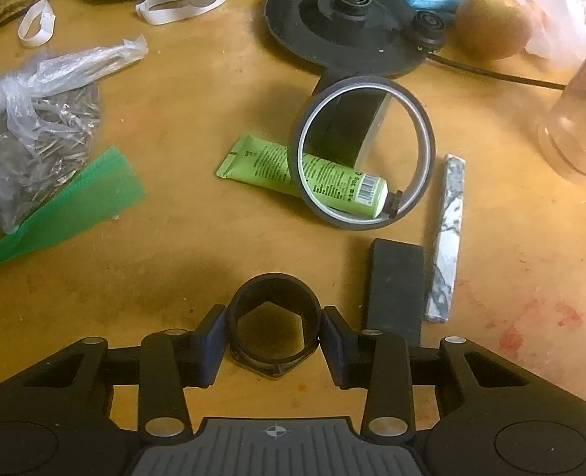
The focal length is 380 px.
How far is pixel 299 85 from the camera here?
10.64 inches

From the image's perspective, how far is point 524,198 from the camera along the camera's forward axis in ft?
0.832

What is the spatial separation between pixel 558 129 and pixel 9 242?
1.377 feet

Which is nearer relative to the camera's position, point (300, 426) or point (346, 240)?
point (300, 426)

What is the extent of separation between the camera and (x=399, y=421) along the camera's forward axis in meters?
0.063

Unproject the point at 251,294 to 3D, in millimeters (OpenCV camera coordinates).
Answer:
(-17, 23, 152)

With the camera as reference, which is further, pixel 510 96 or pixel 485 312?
pixel 510 96

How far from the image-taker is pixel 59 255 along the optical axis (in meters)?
0.199

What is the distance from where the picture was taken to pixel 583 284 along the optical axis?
23.0 cm

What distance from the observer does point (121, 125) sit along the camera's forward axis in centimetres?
24.0

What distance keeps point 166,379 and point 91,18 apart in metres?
0.373

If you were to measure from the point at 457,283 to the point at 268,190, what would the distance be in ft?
0.429

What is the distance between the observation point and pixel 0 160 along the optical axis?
19.1cm

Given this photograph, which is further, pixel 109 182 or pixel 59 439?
pixel 109 182

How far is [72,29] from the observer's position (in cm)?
28.4

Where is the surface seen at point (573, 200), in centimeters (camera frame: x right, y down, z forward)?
(24.4, -3.1, 26.1)

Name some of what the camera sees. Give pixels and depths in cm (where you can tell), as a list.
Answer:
- wooden table [177,93]: 25.6 cm
- small black cup [276,296]: 16.1 cm
- green tube [264,162]: 22.3 cm
- black block [396,291]: 19.6 cm
- marbled bar [449,235]: 22.1 cm
- round mirror [363,159]

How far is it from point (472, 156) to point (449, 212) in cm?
6.9
